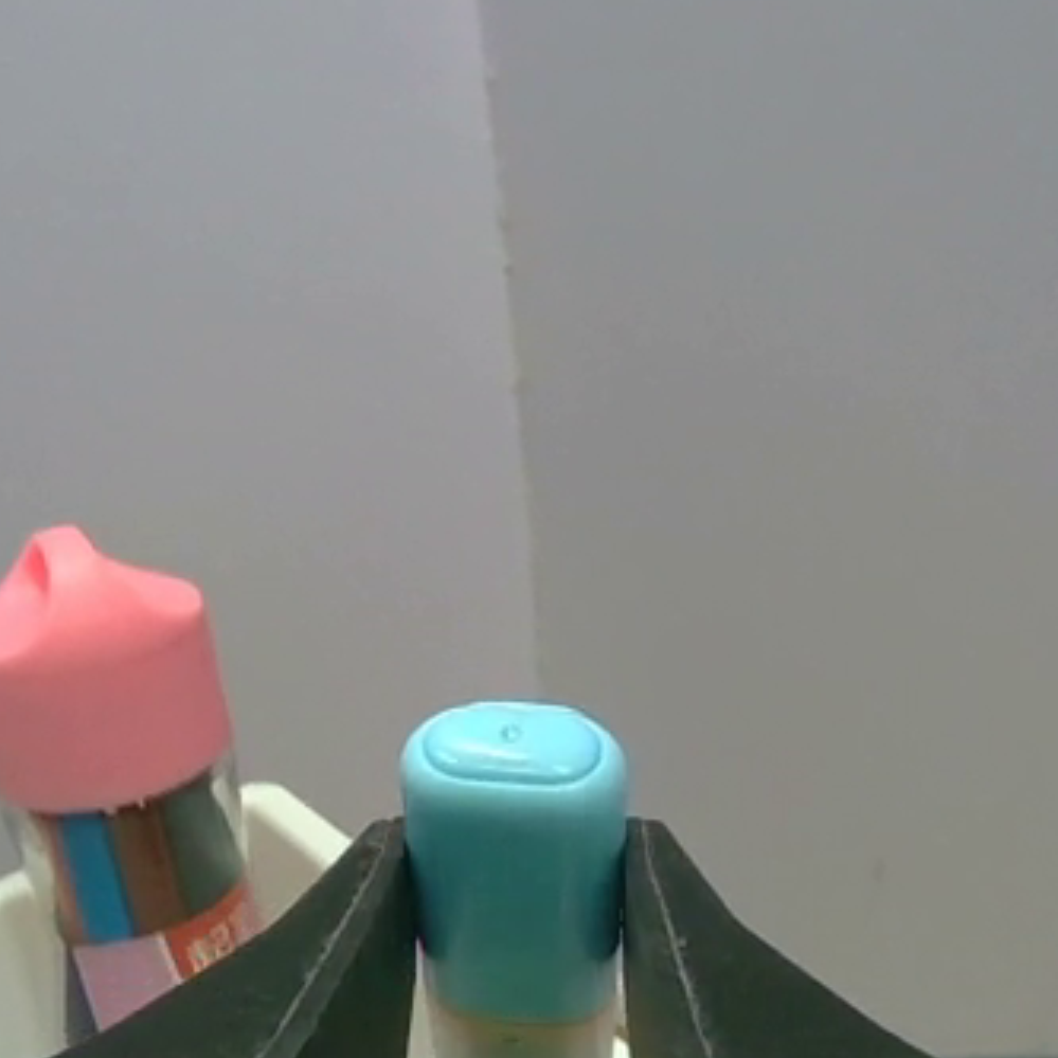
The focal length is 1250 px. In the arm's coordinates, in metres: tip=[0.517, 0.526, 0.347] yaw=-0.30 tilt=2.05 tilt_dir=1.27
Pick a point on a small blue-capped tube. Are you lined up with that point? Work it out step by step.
Small blue-capped tube: at (513, 783)
Going straight down, the gripper lands at: (517, 851)
Error right in the picture: about 0.001 m
Error up in the picture: about -0.016 m (measured in the arm's xy plane; from this camera angle, the point appears above the landing spot)
Picture right, in the arm's axes = (cos(yaw), sin(yaw)) = (cos(-0.30), sin(-0.30)) = (0.955, -0.296)
Picture up, in the arm's axes = (-sin(yaw), cos(yaw)) = (0.296, 0.955)
Move = error right * picture right + error up * picture up = 0.001 * (0.955, -0.296) + (-0.016) * (0.296, 0.955) = (-0.004, -0.016) m
New position = tip + move = (0.517, 0.526) + (-0.004, -0.016) = (0.513, 0.510) m
Distance to move = sqrt((-0.004)^2 + (-0.016)^2) = 0.016 m
Lined up (within 0.02 m)? 0.016 < 0.02, so yes
